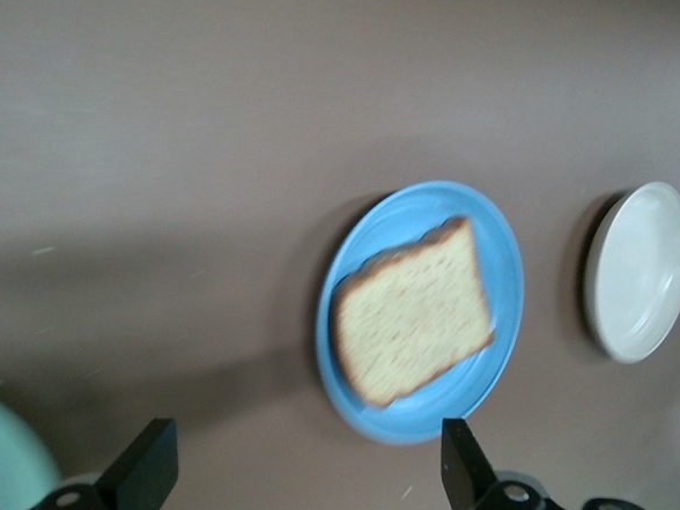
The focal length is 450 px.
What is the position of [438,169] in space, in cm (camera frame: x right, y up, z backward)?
(8.0, 6.9, -36.4)

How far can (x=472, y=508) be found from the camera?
4.39 inches

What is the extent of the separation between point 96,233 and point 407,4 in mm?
268

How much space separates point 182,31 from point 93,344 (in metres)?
0.185

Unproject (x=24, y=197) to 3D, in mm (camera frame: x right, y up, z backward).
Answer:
(-161, 30, -226)

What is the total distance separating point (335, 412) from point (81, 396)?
0.568 feet

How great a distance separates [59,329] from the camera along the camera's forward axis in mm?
240

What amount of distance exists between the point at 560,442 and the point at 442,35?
0.442 m

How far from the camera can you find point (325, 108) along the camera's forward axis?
307 millimetres

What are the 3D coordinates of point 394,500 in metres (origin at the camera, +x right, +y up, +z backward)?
(0.047, -0.210, -0.380)

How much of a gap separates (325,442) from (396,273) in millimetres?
138

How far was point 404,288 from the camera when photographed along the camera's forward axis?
0.335 meters

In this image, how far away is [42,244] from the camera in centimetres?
23.2

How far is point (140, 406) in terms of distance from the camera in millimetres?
266

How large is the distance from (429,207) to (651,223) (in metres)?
0.348

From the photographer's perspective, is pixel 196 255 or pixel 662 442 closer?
pixel 196 255

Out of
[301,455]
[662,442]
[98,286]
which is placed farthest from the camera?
[662,442]

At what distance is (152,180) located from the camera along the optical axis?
257mm

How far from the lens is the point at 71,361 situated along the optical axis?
0.244 m

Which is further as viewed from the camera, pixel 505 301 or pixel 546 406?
pixel 546 406

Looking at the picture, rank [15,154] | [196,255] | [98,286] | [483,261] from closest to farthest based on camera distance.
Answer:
[15,154] < [98,286] < [196,255] < [483,261]

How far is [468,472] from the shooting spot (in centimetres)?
11.6

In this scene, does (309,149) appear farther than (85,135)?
Yes
